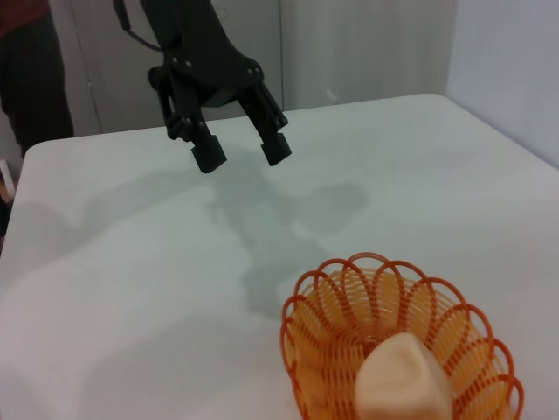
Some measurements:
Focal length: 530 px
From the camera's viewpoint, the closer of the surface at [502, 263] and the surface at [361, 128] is the surface at [502, 263].
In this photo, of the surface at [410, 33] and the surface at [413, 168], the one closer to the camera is the surface at [413, 168].
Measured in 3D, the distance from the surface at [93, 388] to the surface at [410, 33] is 37.0 in.
